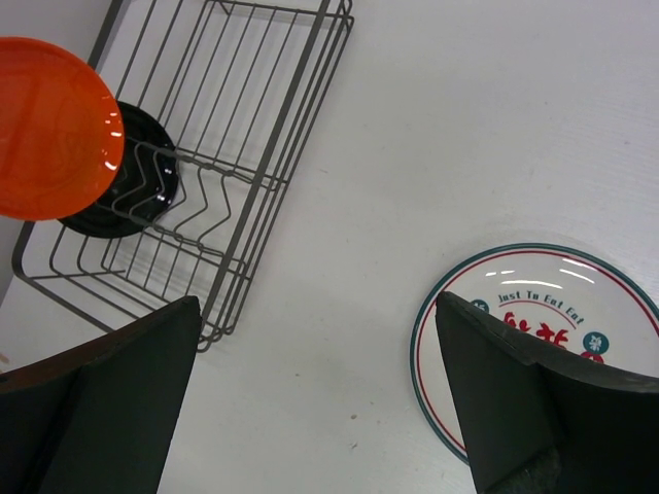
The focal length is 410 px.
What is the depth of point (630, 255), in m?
0.34
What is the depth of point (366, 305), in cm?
40.3
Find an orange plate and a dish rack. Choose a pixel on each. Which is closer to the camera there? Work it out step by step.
Orange plate: pixel (60, 117), depth ~ 34.7 cm
Dish rack: pixel (232, 74), depth ~ 49.9 cm
Comparison: 34.7 < 49.9
Closer: orange plate
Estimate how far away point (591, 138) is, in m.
0.36
